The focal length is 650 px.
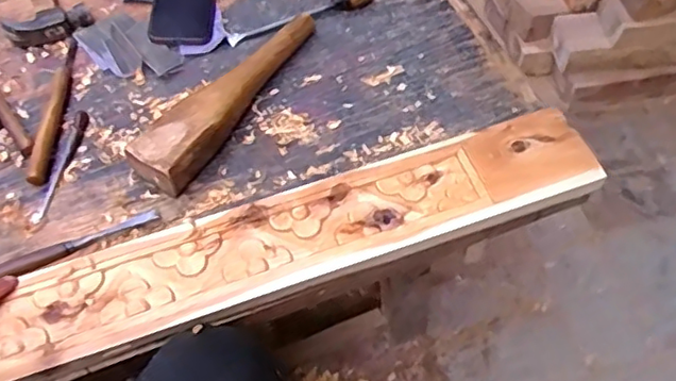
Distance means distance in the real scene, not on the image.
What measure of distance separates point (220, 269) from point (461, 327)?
1.956 feet

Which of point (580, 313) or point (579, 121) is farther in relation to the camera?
point (579, 121)

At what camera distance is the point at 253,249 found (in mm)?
613

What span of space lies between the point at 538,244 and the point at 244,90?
64.7 centimetres

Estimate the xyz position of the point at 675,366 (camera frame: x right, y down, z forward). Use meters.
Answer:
(0.540, 0.282, 1.041)

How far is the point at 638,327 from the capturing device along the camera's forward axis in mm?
1079

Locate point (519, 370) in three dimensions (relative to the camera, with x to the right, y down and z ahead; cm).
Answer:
(29.1, 28.9, 104.4)

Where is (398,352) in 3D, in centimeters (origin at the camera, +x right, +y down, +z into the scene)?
(9.8, 26.5, 106.4)

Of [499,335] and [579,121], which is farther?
[579,121]

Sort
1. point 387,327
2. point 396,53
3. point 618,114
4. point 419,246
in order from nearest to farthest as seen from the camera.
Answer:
point 419,246
point 396,53
point 387,327
point 618,114

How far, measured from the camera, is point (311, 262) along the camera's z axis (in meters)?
0.61

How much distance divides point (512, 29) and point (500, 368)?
2.401ft

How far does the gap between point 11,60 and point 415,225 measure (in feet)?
1.84

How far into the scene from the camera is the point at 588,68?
128.4 centimetres

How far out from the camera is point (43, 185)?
702 millimetres

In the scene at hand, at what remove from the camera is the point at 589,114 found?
1.33 meters

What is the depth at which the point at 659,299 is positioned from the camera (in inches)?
43.41

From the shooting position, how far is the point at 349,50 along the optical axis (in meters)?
0.79

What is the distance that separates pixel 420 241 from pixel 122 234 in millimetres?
299

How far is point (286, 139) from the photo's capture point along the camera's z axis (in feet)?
2.38

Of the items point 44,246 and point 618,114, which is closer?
point 44,246

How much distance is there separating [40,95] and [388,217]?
46.2cm

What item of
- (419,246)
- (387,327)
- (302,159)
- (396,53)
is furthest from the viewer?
(387,327)
